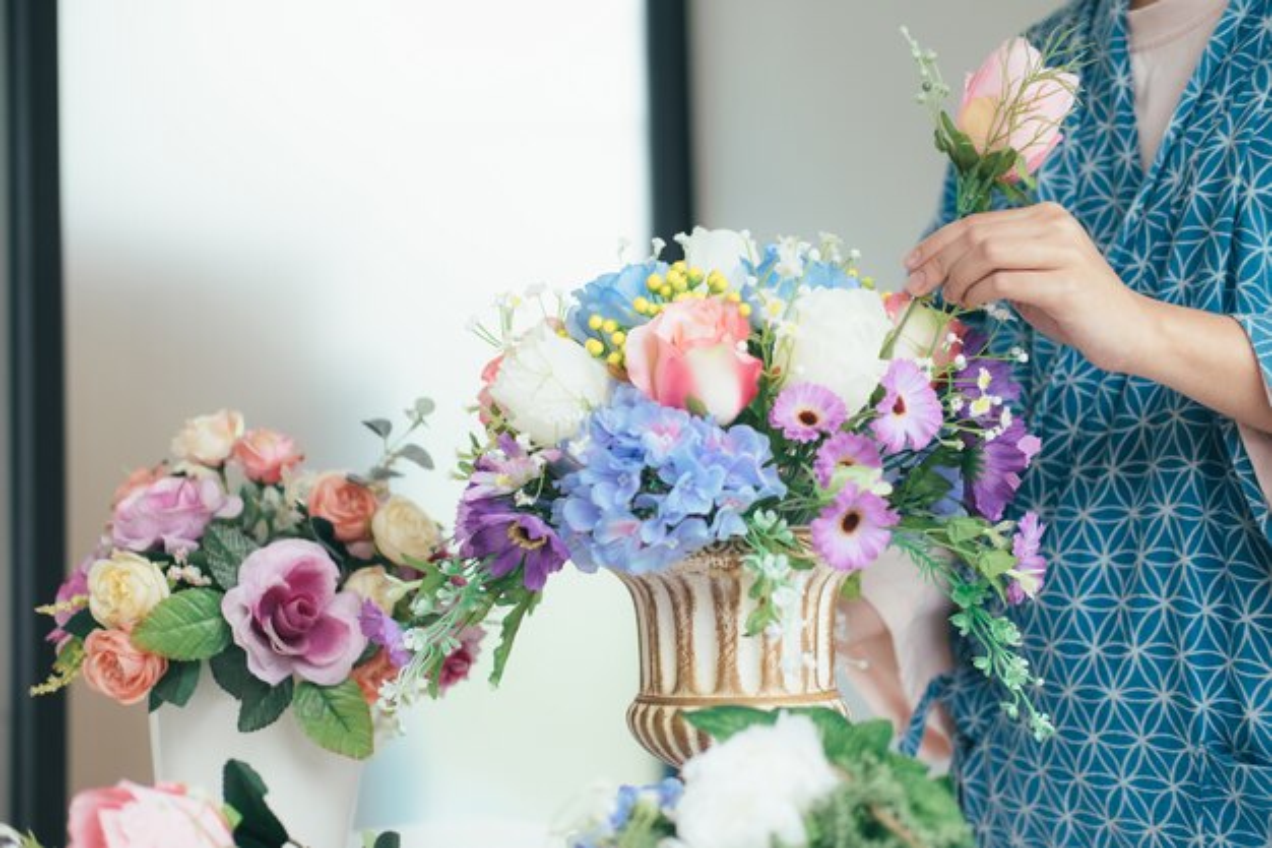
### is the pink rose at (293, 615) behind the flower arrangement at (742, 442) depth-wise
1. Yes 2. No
1

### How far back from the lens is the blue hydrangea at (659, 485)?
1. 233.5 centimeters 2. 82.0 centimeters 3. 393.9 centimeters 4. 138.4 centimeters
4

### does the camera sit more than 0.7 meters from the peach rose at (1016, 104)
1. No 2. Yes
2

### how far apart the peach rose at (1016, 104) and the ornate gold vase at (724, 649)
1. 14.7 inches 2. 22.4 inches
1

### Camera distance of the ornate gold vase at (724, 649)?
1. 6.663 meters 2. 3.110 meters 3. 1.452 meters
3

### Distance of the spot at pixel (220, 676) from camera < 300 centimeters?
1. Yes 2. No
1

